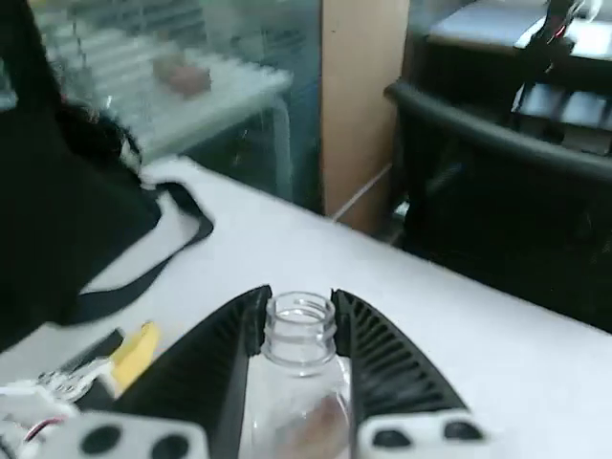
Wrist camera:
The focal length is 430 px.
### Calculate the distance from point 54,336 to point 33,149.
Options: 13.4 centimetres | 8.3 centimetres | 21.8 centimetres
21.8 centimetres

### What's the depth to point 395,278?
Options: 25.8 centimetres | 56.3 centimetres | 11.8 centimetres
56.3 centimetres

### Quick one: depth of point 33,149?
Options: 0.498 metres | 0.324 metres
0.498 metres

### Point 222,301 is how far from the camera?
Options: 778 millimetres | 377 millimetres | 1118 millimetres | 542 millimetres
542 millimetres

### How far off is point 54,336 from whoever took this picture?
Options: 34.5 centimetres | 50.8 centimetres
50.8 centimetres

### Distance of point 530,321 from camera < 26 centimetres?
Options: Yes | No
No

